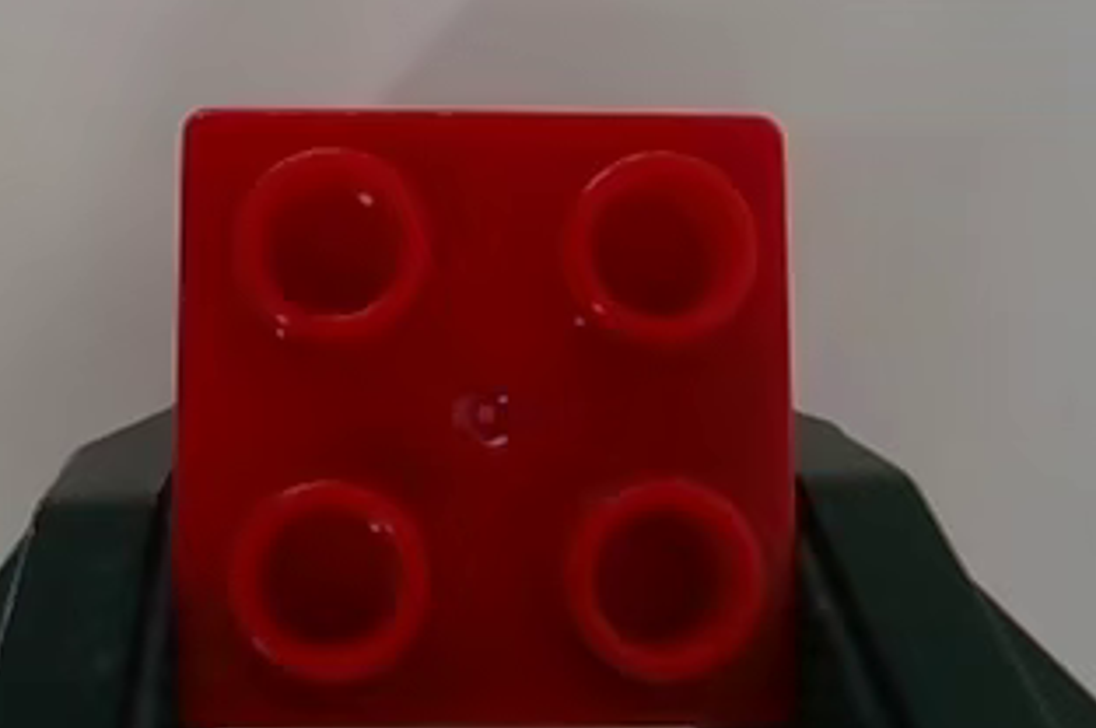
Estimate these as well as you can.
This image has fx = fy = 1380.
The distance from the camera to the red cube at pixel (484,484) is 7.2 cm.
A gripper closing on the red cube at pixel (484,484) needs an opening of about 3.2 cm.
